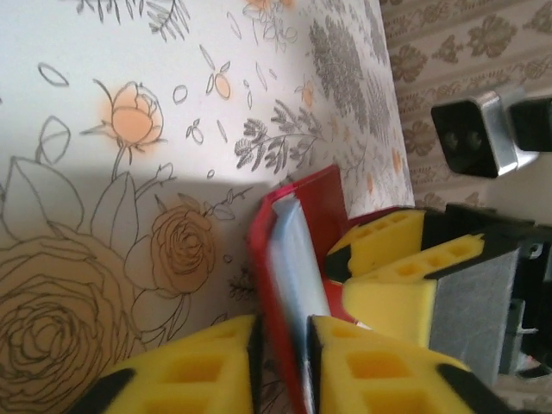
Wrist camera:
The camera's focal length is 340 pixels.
| lens-to-pixel <354, 116> distance | 30.2 cm |
| lens-to-pixel <46, 68> distance | 7.2 cm |
| lens-to-pixel <351, 124> distance | 29.2 cm |
| lens-to-pixel <510, 255> distance | 12.9 cm |
| lens-to-pixel <214, 316> distance | 10.8 cm |
